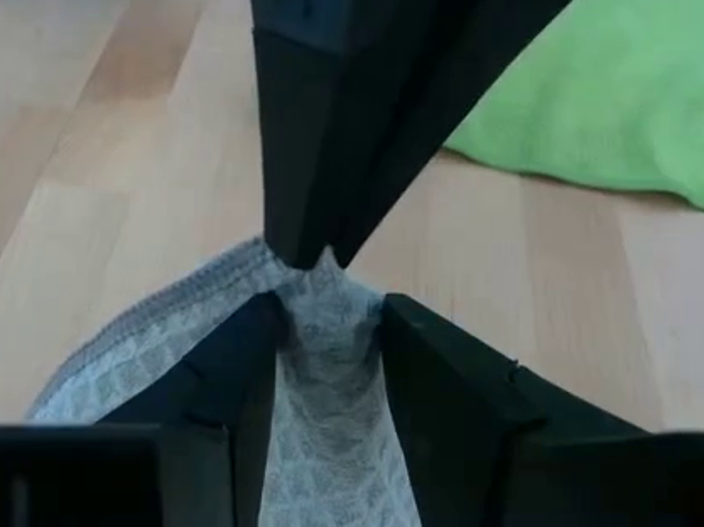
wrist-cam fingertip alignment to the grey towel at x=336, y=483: right: 3 mm, then down: 40 mm
